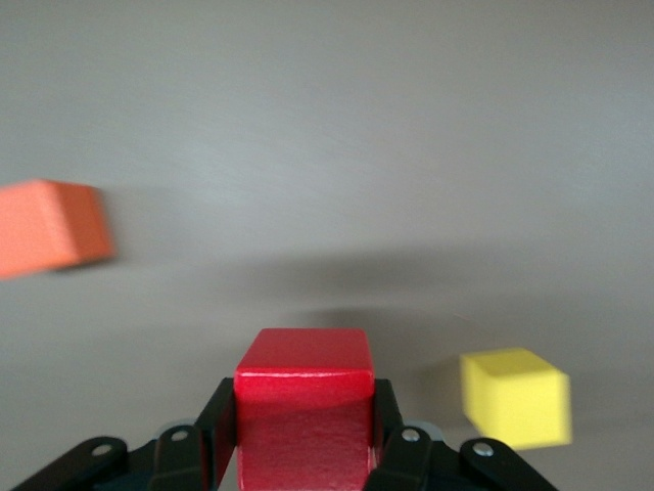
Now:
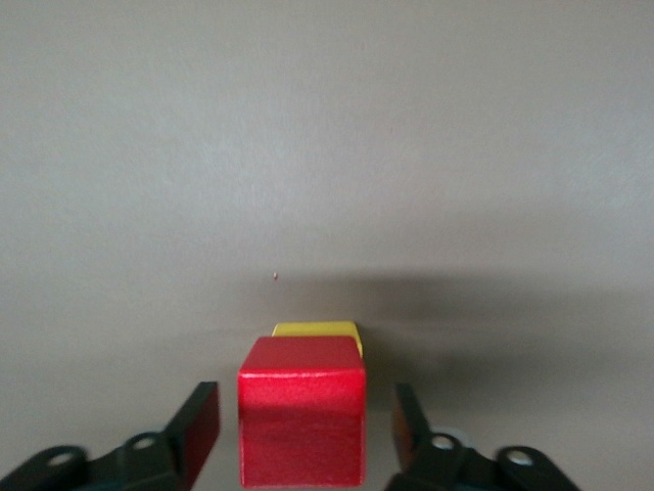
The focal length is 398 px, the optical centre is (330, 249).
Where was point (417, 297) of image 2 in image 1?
[579, 322]
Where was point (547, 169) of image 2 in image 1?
out of view
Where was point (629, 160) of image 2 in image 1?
out of view
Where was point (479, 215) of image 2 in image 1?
[626, 252]
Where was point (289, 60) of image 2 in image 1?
[472, 143]
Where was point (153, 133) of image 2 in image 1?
[363, 210]
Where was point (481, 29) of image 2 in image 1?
[624, 103]
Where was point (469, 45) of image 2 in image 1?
[615, 117]
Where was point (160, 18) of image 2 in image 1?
[365, 117]
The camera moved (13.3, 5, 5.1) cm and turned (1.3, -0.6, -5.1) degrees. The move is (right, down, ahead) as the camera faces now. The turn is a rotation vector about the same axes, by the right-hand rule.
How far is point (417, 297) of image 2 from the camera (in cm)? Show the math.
Same point in image 1: (579, 322)
Lens distortion: small
With the camera's turn undone = (579, 322) rotated by (-1.3, 0.6, 5.1) degrees = (578, 354)
Parallax in x = 578 − 417 = 161 px
Pixels from centre = 578 − 330 = 248 px
Depth = (focal length × move right − pixels from centre × move ahead) / parallax = (398 × 13.3 − 248 × 5.1) / 161 = (5293.4 − 1264.8) / 161 = 4028.6 / 161 = 25.0 cm
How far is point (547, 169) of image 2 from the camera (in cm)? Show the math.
Same point in image 1: out of view, so can't triangulate
Depth ≈ 23.9 cm
